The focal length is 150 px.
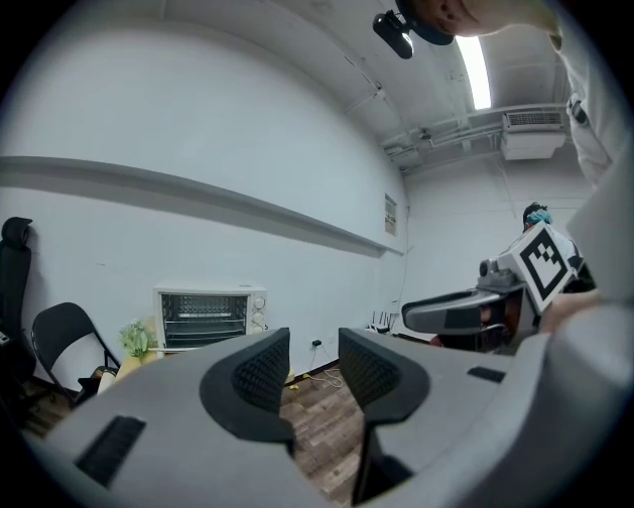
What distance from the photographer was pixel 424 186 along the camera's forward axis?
232.3cm

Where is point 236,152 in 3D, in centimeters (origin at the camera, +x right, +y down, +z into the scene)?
(-48.6, -61.0, 75.3)

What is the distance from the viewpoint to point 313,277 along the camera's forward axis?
135.0 cm

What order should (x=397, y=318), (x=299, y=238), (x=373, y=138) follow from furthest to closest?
1. (x=397, y=318)
2. (x=373, y=138)
3. (x=299, y=238)

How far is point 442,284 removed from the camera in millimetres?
1966

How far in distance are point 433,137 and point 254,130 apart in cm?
243.9

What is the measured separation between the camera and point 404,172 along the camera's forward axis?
2.545 metres

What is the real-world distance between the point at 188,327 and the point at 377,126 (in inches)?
113.03

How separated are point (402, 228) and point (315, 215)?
6.371 ft

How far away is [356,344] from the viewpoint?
0.296 ft

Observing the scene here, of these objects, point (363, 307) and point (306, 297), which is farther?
point (363, 307)

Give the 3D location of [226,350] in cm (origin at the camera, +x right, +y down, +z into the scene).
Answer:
(-5.2, 5.5, 7.1)

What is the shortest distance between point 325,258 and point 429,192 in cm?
241.3

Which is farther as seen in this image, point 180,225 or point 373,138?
point 373,138

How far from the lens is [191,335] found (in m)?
0.463

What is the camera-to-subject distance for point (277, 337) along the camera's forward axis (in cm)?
9.8

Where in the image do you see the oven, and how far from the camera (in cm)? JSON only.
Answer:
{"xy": [210, 316], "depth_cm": 66.4}

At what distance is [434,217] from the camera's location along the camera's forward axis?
217.2cm
